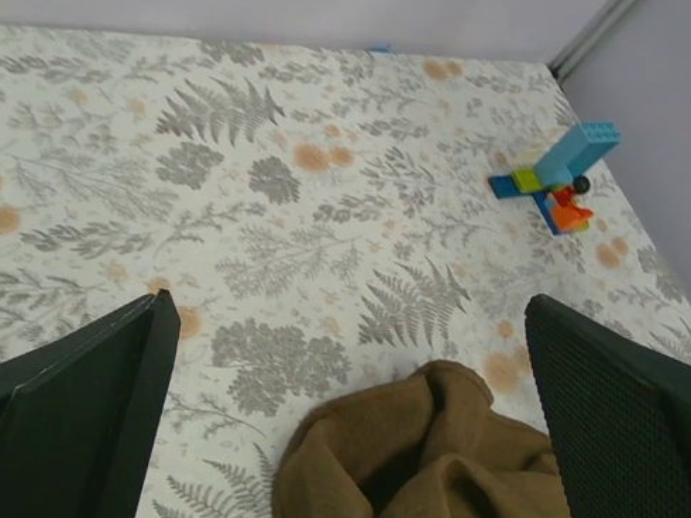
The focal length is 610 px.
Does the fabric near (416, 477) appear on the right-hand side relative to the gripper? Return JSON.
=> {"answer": true}
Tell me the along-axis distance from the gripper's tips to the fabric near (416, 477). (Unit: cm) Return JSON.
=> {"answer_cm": 6.7}
